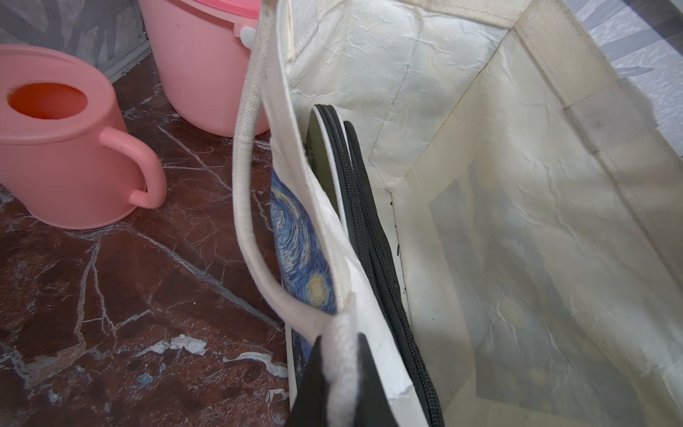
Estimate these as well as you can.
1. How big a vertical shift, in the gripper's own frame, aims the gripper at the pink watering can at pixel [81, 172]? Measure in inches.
In the gripper's frame, the pink watering can at pixel [81, 172] sits relative to its pointing line, up or down, at 1.0 inches up.
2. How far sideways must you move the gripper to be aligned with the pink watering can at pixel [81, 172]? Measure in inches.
Taken left-right from the claw, the pink watering can at pixel [81, 172] is located 8.3 inches to the left.
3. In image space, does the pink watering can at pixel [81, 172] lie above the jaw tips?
Yes.
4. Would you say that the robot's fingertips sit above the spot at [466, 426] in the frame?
Yes.
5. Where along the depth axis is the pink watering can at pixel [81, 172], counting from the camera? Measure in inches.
From the viewpoint of this photo, the pink watering can at pixel [81, 172] is 7.7 inches away.
